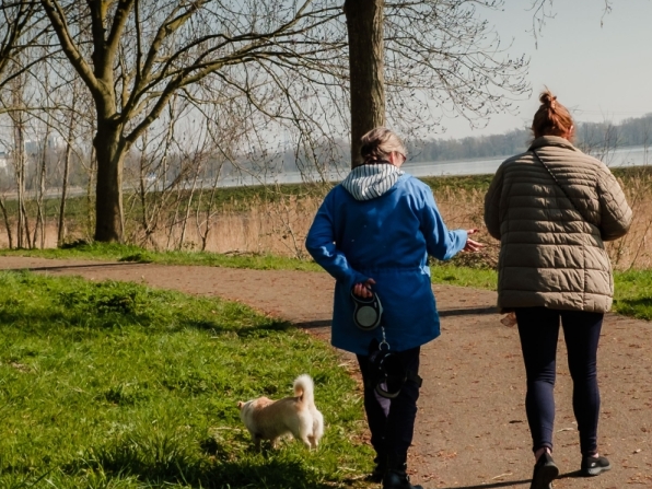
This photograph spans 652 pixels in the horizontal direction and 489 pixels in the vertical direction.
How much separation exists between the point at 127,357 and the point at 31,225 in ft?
99.2

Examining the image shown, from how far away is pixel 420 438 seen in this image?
6.97 meters

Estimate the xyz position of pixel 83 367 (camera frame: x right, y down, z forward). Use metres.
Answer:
(-1.85, 0.93, 8.51)

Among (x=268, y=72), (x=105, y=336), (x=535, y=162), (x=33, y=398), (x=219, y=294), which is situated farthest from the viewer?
(x=268, y=72)

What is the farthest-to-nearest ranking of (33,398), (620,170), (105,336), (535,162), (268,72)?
(620,170) > (268,72) > (105,336) > (33,398) > (535,162)

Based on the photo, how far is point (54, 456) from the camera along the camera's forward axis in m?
5.91

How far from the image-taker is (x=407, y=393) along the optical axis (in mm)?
5644

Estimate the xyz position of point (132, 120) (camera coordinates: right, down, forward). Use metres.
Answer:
(-4.10, -2.65, 23.28)

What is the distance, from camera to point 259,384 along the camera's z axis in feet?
27.4

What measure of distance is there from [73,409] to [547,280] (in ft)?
10.7

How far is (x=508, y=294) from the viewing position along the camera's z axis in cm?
559

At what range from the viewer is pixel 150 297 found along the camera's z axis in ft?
40.8

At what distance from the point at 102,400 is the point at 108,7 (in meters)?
15.7

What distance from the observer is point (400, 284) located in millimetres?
5589

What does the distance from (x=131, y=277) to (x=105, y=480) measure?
422 inches

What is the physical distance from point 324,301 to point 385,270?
25.6 ft

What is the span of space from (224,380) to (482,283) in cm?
725

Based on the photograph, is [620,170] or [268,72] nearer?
[268,72]

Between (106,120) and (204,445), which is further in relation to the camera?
(106,120)

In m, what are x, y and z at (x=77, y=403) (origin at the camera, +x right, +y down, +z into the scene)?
(-1.63, 1.03, 7.33)

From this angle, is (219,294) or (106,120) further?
(106,120)

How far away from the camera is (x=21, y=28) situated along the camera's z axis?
25375mm

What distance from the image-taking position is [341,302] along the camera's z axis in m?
5.67
